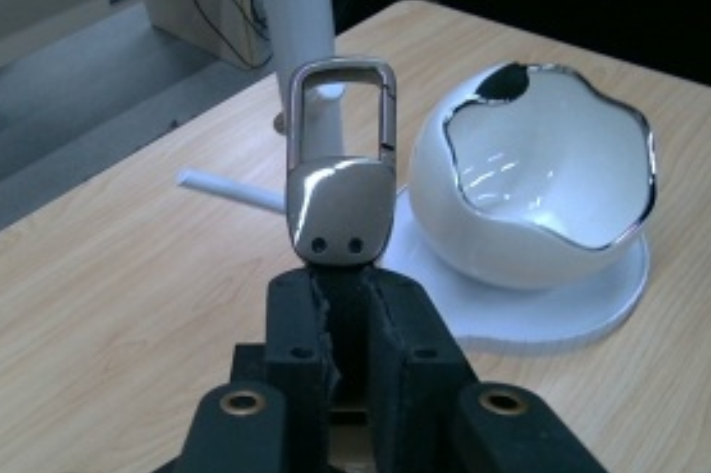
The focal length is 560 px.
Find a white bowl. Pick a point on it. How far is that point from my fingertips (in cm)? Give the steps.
Where the fingertips would meet: pixel (331, 320), depth ≈ 11.4 cm
White bowl: pixel (533, 164), depth ≈ 36.1 cm
Ahead = object depth − fingertip depth = 36.1 − 11.4 = 24.7 cm
Right of the fingertips ≈ 15.3 cm
Down from the fingertips ≈ -8.5 cm
Straight-line distance = √(ahead² + right² + down²) = √(24.7² + 15.3² + (-8.5)²) = 30.3 cm
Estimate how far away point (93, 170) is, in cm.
153.0
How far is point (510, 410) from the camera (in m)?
0.070
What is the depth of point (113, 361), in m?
0.359
